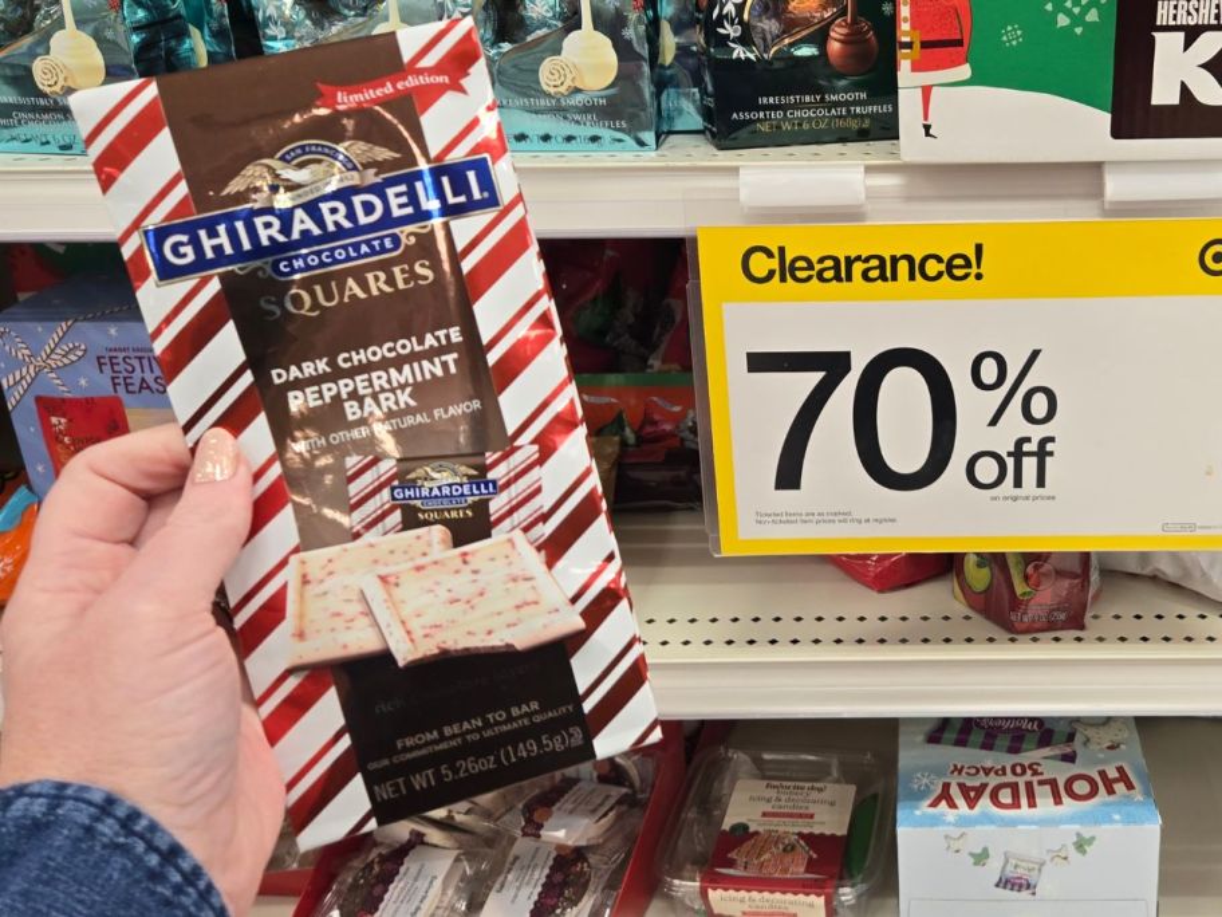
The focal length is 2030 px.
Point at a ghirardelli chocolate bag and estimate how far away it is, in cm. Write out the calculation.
Location: (381, 416)
Opposite edges: (267, 60), (495, 784)
Apparent size = √((495 - 267)² + (784 - 60)²) = 759 px
True size ≈ 20.5 cm
Depth = focal length × true size / apparent size = 2030 × 20.5 / 759 = 54.8 cm
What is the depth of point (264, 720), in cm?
57.9
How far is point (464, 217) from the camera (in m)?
0.535
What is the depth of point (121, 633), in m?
0.546
